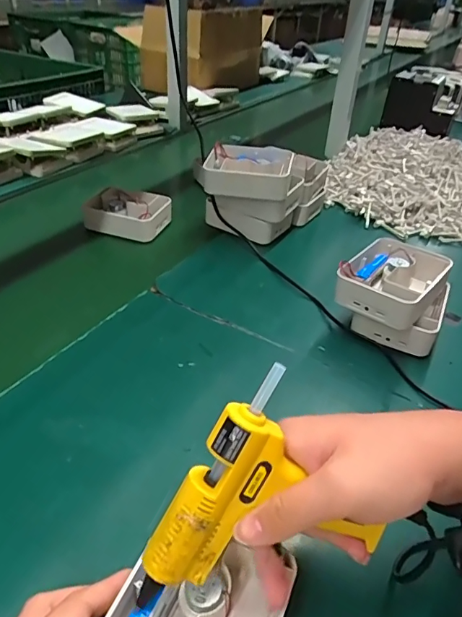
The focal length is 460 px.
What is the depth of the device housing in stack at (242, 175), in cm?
70.8
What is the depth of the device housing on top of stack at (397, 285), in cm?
55.6
